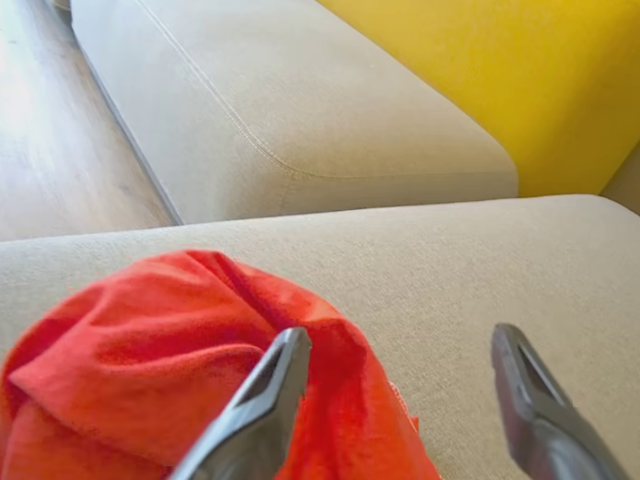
1. How far off is the point at <442, 87> from whoever took this picture in inches? Format: JSON
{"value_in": 40.0}
2. Guess how far the point at <607, 263> is from the lens. Give it in inches. Format: JSON
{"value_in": 20.6}
3. What's the depth of the point at <102, 150> in this frame in inches? Format: JSON
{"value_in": 45.3}
4. What depth does the camera see the point at <98, 133> at in inches? Format: JSON
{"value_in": 47.3}
5. The point at <29, 105> is how far from the camera in inches? Format: JSON
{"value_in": 48.5}
6. Range to the point at <445, 158> in inches? Format: JSON
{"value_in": 28.0}
